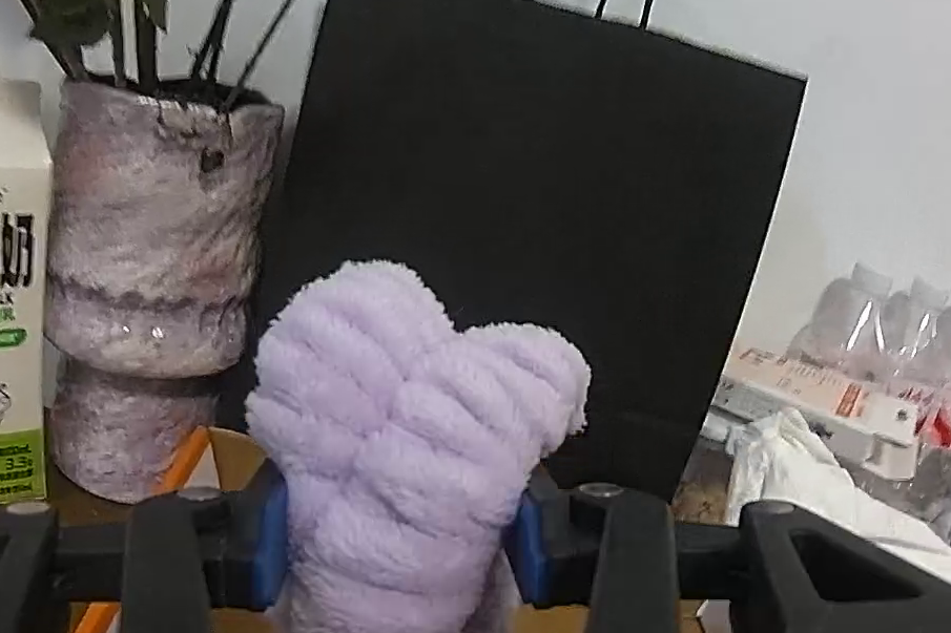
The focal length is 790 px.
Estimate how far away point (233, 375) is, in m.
0.43
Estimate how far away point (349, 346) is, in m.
0.13
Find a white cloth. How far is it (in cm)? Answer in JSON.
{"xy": [782, 458], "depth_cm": 17.5}
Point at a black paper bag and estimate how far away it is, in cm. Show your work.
Position in the image: (577, 174)
Opposite edges: (287, 164), (745, 296)
Size in the image = sqrt((745 - 287)^2 + (296 - 164)^2) = 477 px
Actual size ≈ 25.0 cm
Distance from the camera = focal length * actual size / size in the image = 790 * 25.0 / 477 = 41.4 cm
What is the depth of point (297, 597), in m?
0.12
